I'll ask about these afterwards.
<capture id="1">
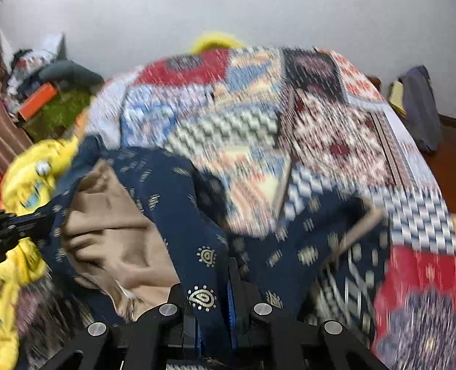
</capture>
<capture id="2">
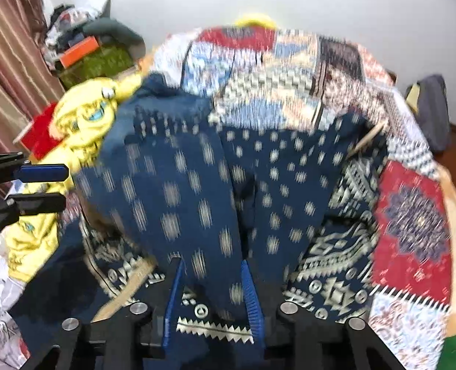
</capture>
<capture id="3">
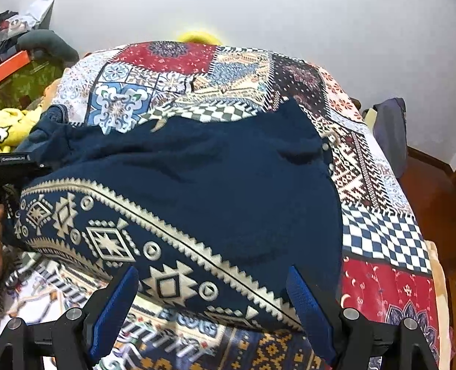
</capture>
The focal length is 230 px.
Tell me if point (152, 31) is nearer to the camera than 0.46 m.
Nope.
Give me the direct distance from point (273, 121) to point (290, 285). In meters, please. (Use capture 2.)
0.253 m.
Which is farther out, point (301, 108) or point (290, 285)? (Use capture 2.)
Point (301, 108).
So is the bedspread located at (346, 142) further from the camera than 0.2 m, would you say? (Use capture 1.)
Yep.
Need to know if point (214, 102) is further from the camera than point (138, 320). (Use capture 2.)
Yep.
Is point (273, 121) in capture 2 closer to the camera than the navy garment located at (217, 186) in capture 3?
Nope.
